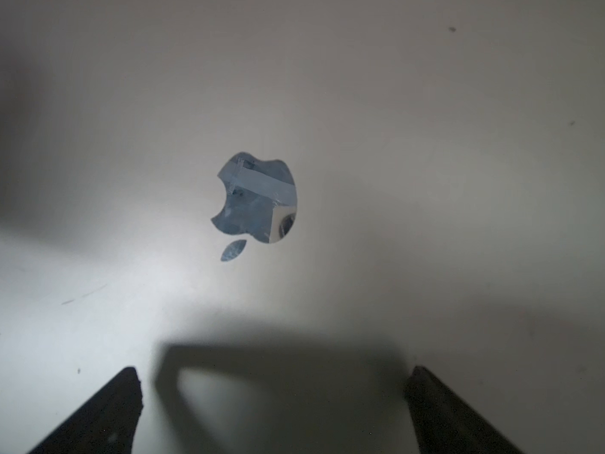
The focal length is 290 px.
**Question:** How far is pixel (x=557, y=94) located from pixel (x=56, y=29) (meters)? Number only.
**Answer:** 0.180

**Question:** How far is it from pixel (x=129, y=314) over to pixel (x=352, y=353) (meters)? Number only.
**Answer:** 0.081

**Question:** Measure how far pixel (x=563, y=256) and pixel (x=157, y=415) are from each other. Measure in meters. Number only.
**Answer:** 0.152

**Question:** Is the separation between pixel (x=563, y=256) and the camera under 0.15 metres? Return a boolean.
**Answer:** true

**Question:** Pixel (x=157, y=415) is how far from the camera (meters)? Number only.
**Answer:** 0.102

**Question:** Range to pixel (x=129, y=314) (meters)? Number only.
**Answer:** 0.100

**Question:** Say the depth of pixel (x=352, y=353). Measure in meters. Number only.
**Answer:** 0.107

